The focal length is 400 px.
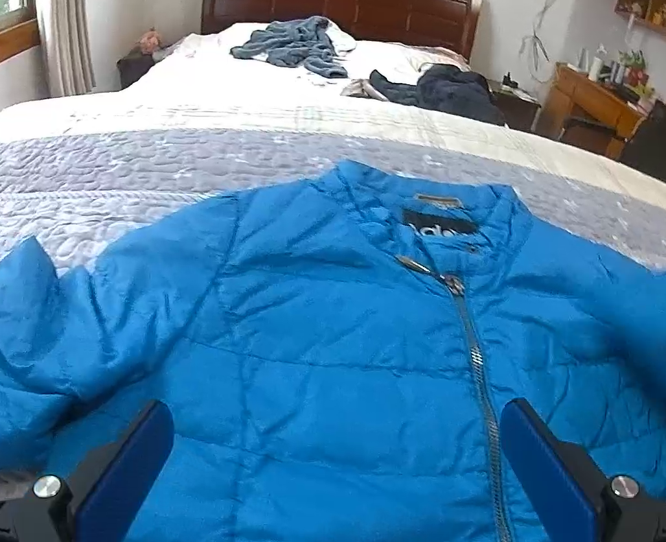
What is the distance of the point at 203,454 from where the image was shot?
16.5 centimetres

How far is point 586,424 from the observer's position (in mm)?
195

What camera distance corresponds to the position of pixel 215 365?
0.680 ft

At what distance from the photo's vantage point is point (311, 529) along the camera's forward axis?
14.2cm

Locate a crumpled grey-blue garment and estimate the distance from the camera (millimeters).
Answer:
[294,44], 1915 millimeters

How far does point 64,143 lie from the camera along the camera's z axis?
0.413 metres

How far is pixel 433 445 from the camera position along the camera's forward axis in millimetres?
186

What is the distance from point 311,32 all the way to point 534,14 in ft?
5.457

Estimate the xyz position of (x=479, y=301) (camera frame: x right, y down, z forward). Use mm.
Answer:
(104, 21, 270)

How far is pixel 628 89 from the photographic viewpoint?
1995mm

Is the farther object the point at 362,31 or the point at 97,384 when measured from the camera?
the point at 362,31

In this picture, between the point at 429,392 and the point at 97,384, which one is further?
the point at 429,392

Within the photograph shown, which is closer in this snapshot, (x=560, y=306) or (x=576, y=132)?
(x=560, y=306)

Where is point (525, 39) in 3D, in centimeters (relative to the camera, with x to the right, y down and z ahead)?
(138.3, -171.4, 231.2)

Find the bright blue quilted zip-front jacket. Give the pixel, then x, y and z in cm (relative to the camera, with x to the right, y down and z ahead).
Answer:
(322, 386), at (-0.6, 6.2, 20.9)

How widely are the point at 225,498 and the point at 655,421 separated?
277mm

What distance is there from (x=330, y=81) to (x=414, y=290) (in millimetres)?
1693

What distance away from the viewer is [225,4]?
84.74 inches

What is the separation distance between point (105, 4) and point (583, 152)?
8.363ft

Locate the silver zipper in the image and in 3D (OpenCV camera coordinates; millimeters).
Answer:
[484, 386], at (89, 67, 215)

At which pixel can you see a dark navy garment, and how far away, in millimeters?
[449,94], 676 millimeters
